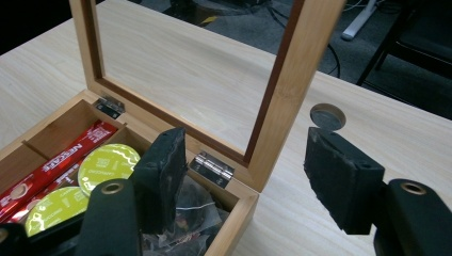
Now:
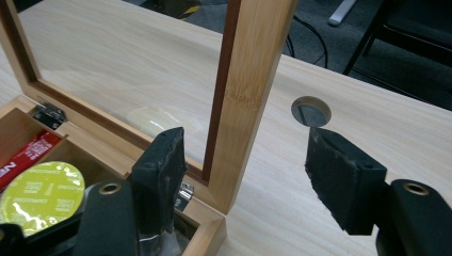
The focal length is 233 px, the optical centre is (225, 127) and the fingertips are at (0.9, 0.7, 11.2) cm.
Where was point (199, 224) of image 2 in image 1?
[239, 198]
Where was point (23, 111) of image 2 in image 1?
[89, 102]
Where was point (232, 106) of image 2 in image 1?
[278, 101]
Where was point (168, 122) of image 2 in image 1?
[200, 119]
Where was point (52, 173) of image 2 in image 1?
[117, 152]
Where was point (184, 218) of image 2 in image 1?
[224, 195]
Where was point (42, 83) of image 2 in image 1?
[105, 80]
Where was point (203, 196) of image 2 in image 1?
[241, 177]
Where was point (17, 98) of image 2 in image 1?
[83, 92]
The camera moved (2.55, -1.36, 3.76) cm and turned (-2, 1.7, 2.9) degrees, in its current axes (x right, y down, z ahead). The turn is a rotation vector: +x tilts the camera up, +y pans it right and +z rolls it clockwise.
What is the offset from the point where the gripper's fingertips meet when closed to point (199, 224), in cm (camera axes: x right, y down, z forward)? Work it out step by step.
In image 1: (239, 198)
Lens distortion: small
Corrected for the turn = (239, 198) rotated by (2, -1.7, -2.9) degrees = (235, 188)
Shift in x = 235 − 199 = 36 px
Pixels from centre = 235 − 225 = 10 px
Depth = (focal length × move right − pixels from centre × move ahead) / shift = (233 × 2.55 − 10 × 3.76) / 36 = (594.15 − 37.6) / 36 = 556.55 / 36 = 15.5 cm
Right of the camera = (x − centre x) × depth / focal length = (199 − 225) × 15.5 / 233 = -1.7 cm
Down from the camera = (y − centre y) × depth / focal length = (224 − 127) × 15.5 / 233 = 6.5 cm
Offset = (right, down, depth) − fingertips = (-1.7, 6.5, 15.5) − (0.9, 0.7, 11.2) = (-2.6, 5.8, 4.3) cm
Between the fingers? no
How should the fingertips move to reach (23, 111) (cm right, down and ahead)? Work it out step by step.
In image 1: (89, 102)
Lens distortion: small
Corrected for the turn = (89, 102) rotated by (2, -1.7, -2.9) degrees = (78, 100)
Shift in x = 78 − 23 = 55 px
Pixels from centre = 78 − 225 = -147 px
Depth = (focal length × move right − pixels from centre × move ahead) / shift = (233 × 2.55 − (-147) × 3.76) / 55 = (594.15 − (-552.72)) / 55 = 1146.87 / 55 = 20.9 cm
Right of the camera ≈ -18.3 cm
Down from the camera ≈ -1.5 cm
Offset = (right, down, depth) − fingertips = (-18.3, -1.5, 20.9) − (0.9, 0.7, 11.2) = (-19.2, -2.2, 9.7) cm
Between the fingers? no
